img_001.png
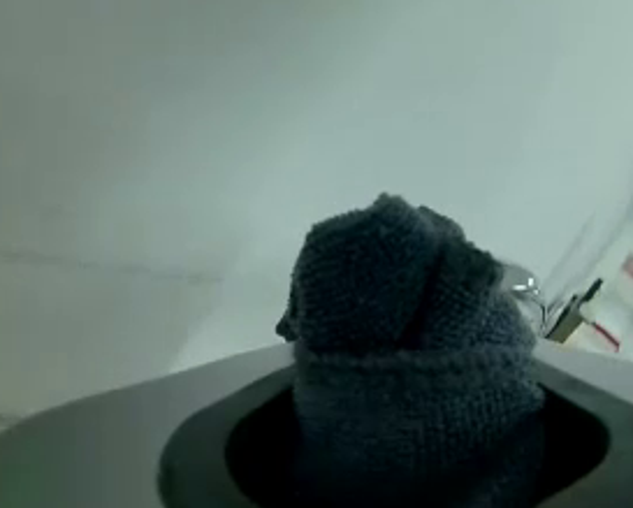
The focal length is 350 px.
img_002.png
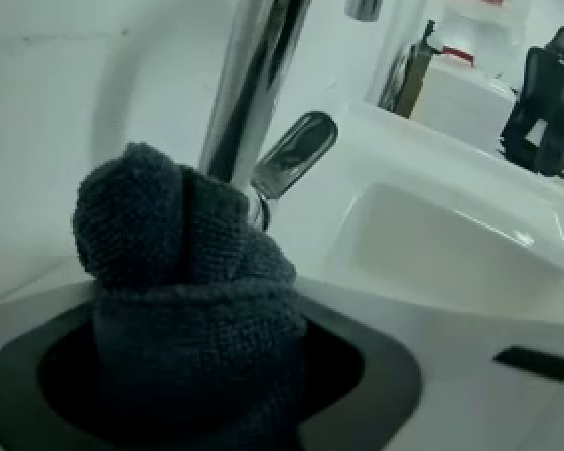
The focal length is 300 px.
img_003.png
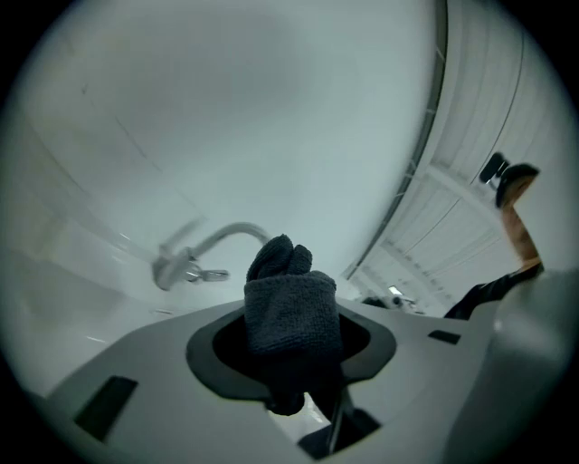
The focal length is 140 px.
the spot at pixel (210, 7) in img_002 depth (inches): 6
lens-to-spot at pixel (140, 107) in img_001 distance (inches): 5
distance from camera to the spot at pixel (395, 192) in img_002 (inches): 17
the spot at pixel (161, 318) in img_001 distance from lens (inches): 8
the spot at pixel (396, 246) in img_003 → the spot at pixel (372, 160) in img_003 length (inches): 98
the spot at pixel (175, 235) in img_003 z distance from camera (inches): 10
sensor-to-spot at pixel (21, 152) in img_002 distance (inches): 4
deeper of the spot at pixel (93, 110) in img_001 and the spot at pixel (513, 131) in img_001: spot at pixel (513, 131) in img_001
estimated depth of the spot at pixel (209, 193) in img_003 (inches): 10
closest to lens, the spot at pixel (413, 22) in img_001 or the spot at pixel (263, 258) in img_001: spot at pixel (413, 22) in img_001
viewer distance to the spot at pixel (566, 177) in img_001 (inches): 18
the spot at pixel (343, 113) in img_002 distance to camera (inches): 21
